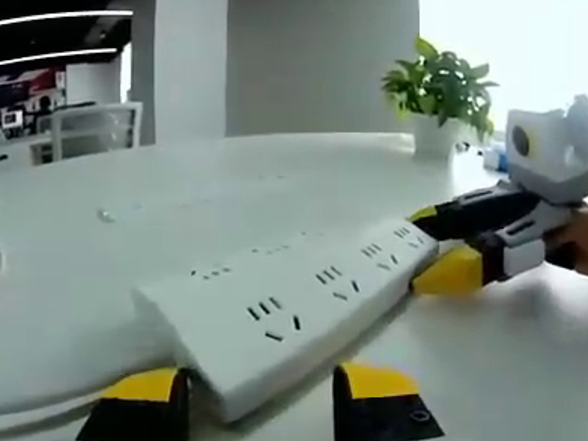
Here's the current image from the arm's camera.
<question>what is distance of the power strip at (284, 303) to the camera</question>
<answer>Roughly 13.8 cm from the viewpoint.</answer>
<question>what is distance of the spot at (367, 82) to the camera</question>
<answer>Roughly 241.7 cm from the viewpoint.</answer>
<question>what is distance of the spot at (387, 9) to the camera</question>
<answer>Roughly 209.1 cm from the viewpoint.</answer>
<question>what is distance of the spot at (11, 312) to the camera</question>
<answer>Roughly 13.9 cm from the viewpoint.</answer>
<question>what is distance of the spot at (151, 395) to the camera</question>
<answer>Roughly 8.1 cm from the viewpoint.</answer>
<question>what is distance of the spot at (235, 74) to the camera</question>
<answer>Roughly 348.1 cm from the viewpoint.</answer>
